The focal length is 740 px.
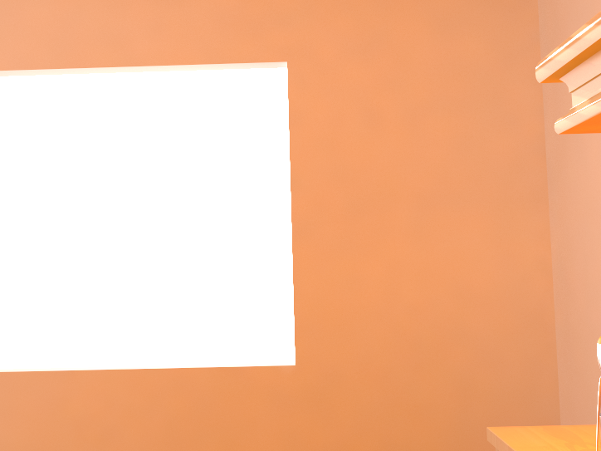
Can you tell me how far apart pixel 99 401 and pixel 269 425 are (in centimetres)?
76

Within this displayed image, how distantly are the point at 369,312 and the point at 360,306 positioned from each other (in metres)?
0.05

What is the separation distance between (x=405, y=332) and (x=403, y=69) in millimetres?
1176

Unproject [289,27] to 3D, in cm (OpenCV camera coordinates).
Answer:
(-5, -90, 333)

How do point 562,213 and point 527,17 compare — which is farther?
point 527,17

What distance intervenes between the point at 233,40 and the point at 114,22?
56 cm

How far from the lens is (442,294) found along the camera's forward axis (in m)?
3.27

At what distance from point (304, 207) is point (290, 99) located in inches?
19.4

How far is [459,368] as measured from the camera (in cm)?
325

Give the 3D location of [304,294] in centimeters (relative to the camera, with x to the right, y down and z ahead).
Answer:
(2, 30, 326)

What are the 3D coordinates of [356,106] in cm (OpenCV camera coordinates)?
(25, -53, 331)

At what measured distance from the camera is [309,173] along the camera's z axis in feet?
10.8

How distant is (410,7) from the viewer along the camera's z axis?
3.34 meters

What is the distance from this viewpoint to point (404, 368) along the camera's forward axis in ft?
10.7

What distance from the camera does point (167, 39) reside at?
3.32m

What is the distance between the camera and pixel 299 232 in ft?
10.8

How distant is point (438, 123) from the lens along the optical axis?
3.31 metres

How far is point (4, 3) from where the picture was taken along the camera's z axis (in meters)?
3.32

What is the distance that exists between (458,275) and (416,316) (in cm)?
26
